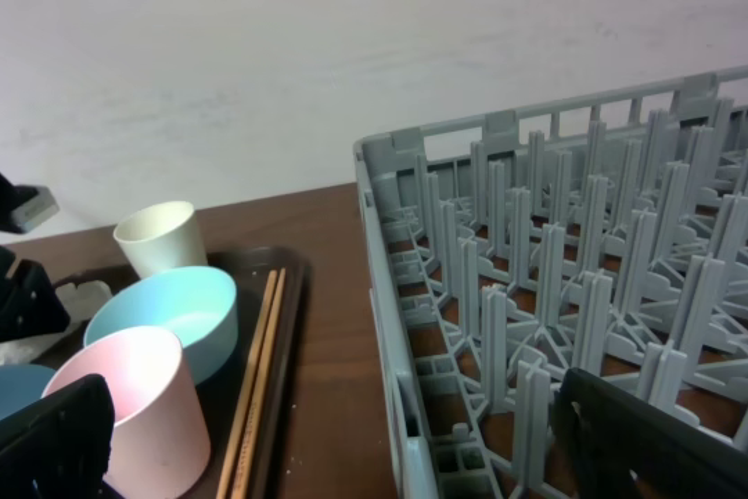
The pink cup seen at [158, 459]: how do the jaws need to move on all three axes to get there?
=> I'd say 8.6 cm to the left, 12.2 cm down and 9.0 cm forward.
